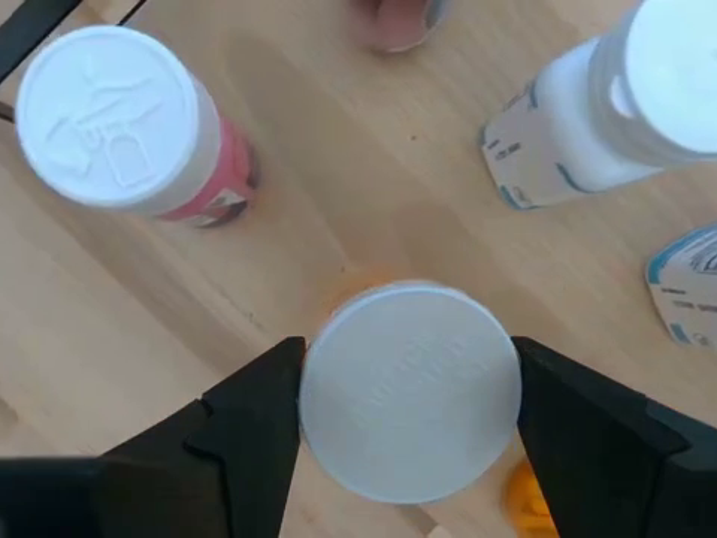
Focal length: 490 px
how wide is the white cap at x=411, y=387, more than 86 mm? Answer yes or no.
no
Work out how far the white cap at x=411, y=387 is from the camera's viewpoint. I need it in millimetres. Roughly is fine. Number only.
90
